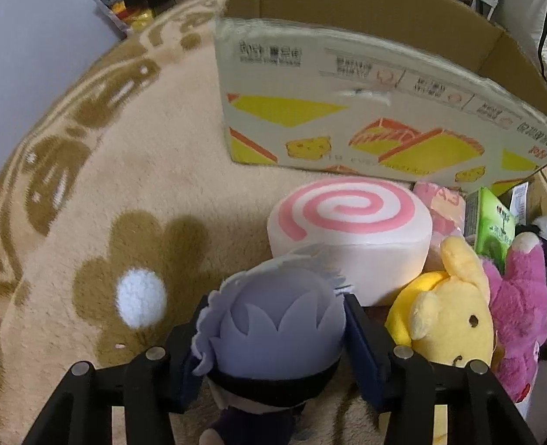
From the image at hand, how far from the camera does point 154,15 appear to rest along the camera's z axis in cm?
74.4

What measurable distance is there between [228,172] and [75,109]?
208 mm

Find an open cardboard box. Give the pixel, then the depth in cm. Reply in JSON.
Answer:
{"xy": [370, 90], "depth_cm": 10.8}

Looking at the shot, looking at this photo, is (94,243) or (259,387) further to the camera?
(94,243)

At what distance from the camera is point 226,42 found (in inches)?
3.51

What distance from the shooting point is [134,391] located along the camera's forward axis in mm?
54

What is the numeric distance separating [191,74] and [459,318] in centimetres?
27.7

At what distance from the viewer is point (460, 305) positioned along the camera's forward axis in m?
0.09

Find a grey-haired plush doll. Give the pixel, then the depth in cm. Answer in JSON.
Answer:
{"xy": [269, 321], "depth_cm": 7.5}

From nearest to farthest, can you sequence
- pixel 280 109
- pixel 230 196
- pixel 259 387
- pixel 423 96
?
1. pixel 259 387
2. pixel 423 96
3. pixel 280 109
4. pixel 230 196

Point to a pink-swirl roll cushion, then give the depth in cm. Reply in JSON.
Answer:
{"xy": [348, 226], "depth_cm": 10.7}

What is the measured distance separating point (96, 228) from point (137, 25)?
1073mm

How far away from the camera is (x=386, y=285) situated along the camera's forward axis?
11.1 centimetres

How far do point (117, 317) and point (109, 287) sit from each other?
0.065 feet

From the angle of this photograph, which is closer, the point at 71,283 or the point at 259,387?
the point at 259,387

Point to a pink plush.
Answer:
[518, 296]

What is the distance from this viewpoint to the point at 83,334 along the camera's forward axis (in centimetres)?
12.8

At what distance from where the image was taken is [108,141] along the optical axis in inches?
7.58

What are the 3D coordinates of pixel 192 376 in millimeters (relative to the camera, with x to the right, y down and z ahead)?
(-25, 47, 70)

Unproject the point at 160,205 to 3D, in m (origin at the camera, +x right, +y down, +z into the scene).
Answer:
(-0.077, -0.012, 0.172)

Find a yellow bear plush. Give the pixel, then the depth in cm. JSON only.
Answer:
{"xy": [448, 321], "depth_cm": 9.1}

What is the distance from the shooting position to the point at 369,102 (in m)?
0.12
